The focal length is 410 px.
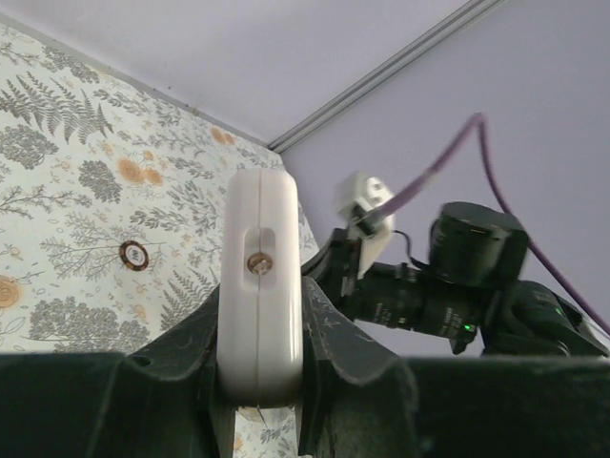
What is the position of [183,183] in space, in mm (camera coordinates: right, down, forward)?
(-191, -71, 630)

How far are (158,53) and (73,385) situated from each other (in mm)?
724

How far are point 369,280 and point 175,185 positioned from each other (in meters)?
0.369

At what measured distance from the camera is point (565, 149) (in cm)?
77.1

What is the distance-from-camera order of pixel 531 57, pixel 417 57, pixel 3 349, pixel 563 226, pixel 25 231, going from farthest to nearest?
pixel 417 57 > pixel 531 57 > pixel 563 226 > pixel 25 231 > pixel 3 349

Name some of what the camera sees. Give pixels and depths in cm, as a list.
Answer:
- remote [257, 286]: 8.8 cm

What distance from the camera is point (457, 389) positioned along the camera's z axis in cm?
3.5

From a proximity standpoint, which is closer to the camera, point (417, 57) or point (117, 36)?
point (117, 36)

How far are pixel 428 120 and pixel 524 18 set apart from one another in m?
0.252

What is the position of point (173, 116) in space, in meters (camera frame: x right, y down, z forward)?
(-0.231, -0.196, 0.705)

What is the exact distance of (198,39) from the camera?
665 millimetres

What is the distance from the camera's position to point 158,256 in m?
0.510

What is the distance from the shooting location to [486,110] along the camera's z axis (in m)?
0.843

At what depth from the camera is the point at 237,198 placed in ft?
0.312

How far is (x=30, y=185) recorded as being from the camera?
0.402 meters

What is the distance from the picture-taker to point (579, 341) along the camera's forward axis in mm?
341

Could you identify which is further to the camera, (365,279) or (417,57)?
(417,57)

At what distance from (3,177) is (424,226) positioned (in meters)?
0.740
